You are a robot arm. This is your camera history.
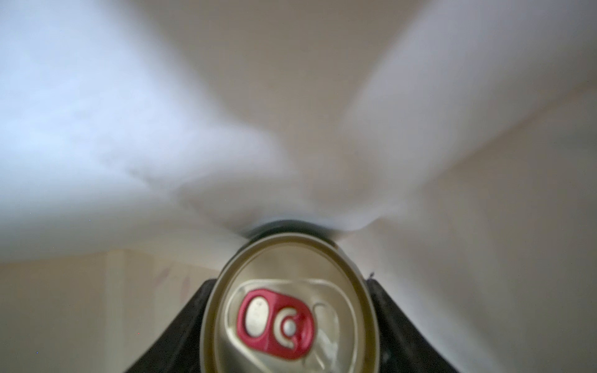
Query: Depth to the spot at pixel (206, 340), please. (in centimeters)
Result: 7.3 cm.
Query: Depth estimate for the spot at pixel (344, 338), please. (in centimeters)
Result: About 7.5 cm.
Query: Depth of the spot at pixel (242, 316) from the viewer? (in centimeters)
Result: Around 7.4 cm.
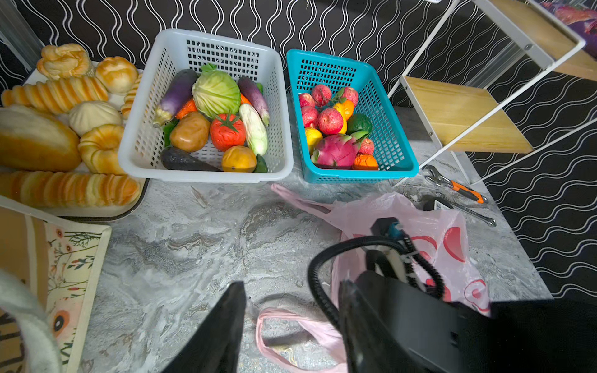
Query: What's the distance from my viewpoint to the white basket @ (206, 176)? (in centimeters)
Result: I'd estimate 31.8 cm.
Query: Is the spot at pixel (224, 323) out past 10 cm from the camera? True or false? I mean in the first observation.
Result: False.
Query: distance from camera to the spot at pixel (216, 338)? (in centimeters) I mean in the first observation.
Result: The spot at pixel (216, 338) sits about 7.3 cm away.
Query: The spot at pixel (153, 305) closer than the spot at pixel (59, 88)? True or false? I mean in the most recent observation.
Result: True.
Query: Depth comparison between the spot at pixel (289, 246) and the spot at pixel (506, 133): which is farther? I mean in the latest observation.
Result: The spot at pixel (506, 133) is deeper.
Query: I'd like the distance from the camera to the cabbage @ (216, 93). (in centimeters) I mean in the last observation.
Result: I'd estimate 42.2 cm.
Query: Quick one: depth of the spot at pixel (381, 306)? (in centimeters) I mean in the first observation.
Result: Roughly 8.6 cm from the viewpoint.
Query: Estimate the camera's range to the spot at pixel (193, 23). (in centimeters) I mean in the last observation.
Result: Close to 46.3 cm.
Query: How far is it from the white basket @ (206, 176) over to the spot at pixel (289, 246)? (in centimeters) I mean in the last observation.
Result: Around 19.8 cm.
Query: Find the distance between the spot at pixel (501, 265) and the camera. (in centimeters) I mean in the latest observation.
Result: The camera is 51.4 cm from the spot at pixel (501, 265).
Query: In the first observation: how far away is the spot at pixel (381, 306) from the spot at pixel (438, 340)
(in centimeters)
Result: I get 11.8 cm.
